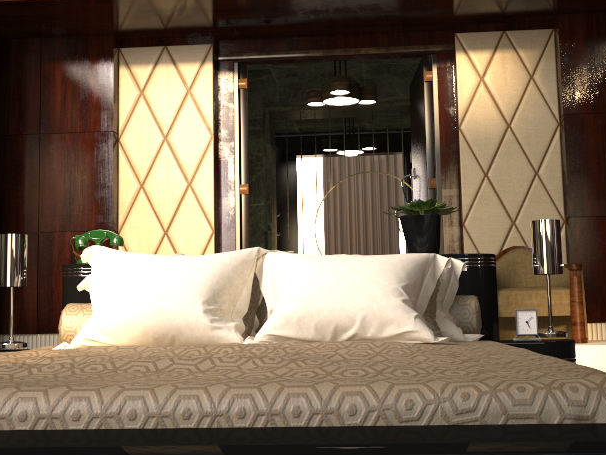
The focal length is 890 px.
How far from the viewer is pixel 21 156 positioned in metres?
5.45

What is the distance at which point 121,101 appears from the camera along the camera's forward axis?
5.52 meters

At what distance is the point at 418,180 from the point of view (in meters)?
5.93

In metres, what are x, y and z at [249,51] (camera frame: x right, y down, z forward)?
(-0.34, -1.12, 5.62)

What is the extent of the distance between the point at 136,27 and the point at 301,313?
350 cm

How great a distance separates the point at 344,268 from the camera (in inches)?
94.0

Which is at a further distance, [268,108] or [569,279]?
[268,108]

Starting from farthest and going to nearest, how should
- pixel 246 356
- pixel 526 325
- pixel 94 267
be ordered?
pixel 526 325 → pixel 94 267 → pixel 246 356

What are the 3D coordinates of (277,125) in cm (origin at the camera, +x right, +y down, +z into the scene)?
(-21, -85, 738)

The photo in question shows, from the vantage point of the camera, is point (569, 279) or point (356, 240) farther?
point (356, 240)

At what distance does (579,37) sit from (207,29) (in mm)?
2235

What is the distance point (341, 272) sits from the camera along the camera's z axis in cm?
238

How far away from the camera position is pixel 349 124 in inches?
289

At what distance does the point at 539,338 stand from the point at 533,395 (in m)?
1.70

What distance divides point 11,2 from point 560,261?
3.42m

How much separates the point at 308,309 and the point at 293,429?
3.90 ft

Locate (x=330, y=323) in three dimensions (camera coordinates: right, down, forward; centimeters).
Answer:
(7, 25, 231)

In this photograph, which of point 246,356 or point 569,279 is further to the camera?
point 569,279

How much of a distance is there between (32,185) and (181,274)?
10.8 feet

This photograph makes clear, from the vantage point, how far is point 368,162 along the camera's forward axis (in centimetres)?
729

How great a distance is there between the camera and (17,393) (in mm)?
1224

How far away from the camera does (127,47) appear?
5.59 metres

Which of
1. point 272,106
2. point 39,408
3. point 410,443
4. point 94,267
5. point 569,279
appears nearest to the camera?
point 410,443
